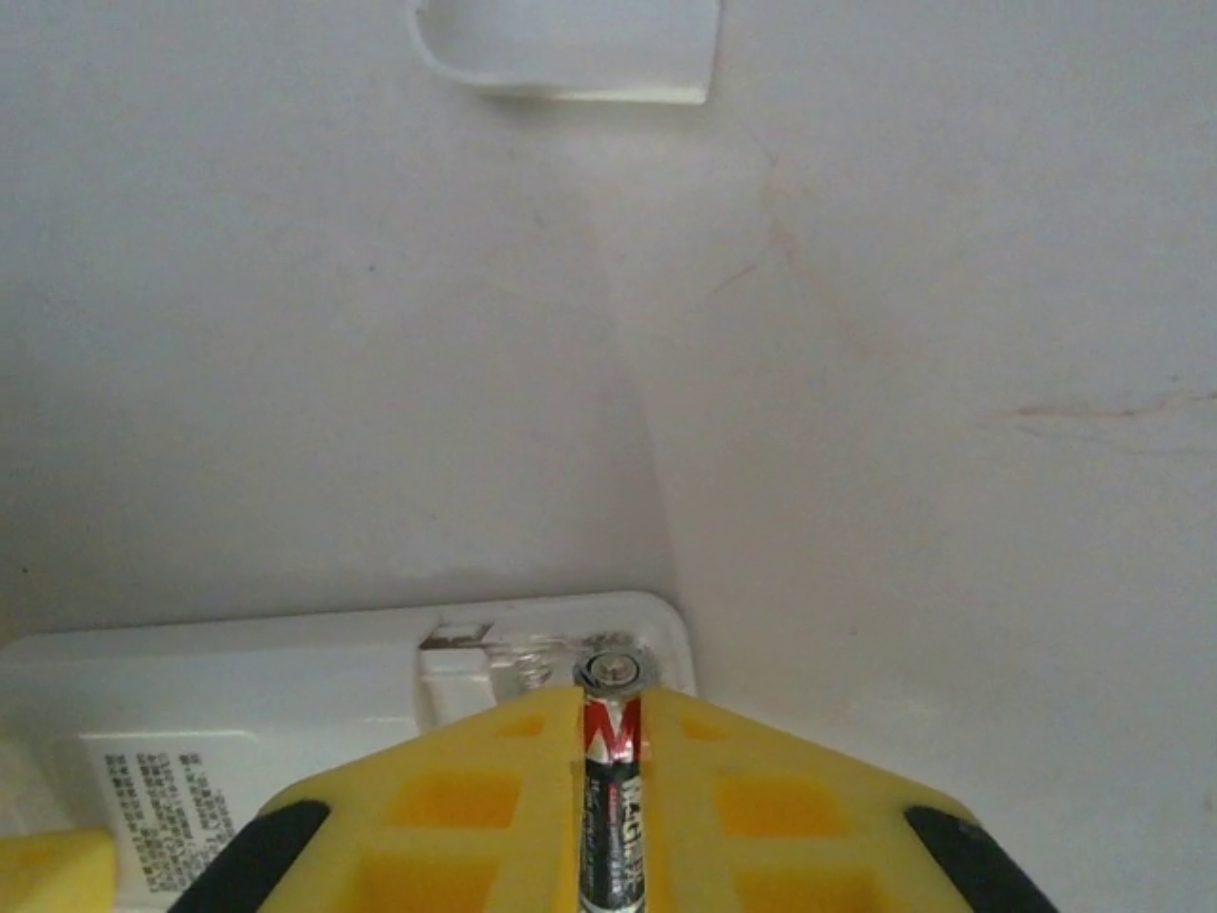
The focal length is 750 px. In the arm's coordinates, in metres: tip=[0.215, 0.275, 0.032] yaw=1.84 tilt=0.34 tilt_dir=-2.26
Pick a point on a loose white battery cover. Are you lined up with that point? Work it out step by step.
Loose white battery cover: at (567, 46)
Going straight down, the gripper lands at: (615, 723)
Gap right in the image: about -0.011 m
Gap up in the image: about 0.085 m
Image right, in the arm's axes = (cos(yaw), sin(yaw)) = (cos(1.84), sin(1.84)) = (-0.266, 0.964)
Image up, in the arm's axes = (-sin(yaw), cos(yaw)) = (-0.964, -0.266)
Move = gap right * image right + gap up * image up = -0.011 * (-0.266, 0.964) + 0.085 * (-0.964, -0.266) = (-0.079, -0.033) m
New position = tip + move = (0.215, 0.275) + (-0.079, -0.033) = (0.136, 0.242) m
Length of the move = sqrt((-0.079)^2 + (-0.033)^2) = 0.086 m
Lined up (within 0.02 m)? 0.086 >= 0.02, so no
